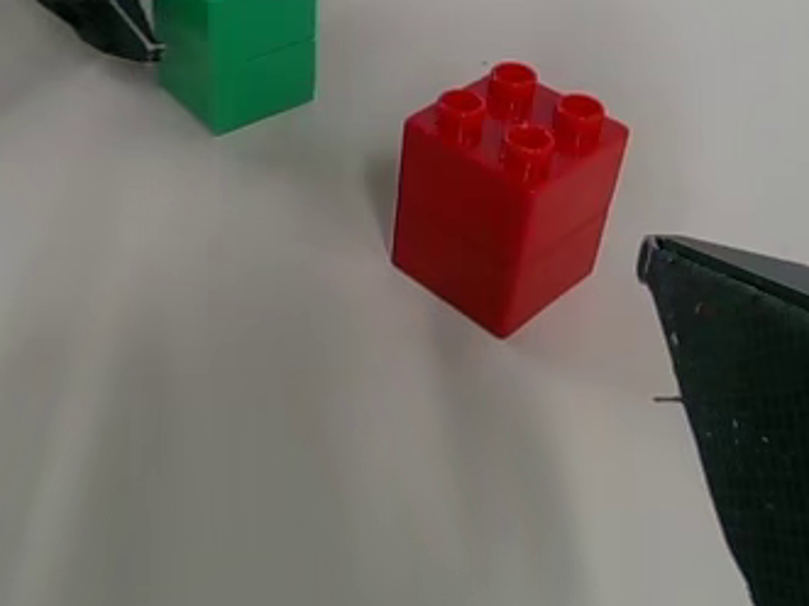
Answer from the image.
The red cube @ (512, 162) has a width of 4.1 cm.
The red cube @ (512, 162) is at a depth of 17.4 cm.
